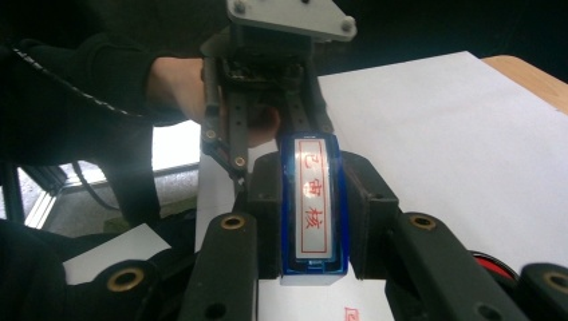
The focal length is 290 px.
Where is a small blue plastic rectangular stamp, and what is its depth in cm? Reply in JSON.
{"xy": [314, 193], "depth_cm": 8.9}
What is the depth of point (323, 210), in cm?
8.8
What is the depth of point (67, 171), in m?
1.380
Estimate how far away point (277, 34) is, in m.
0.150
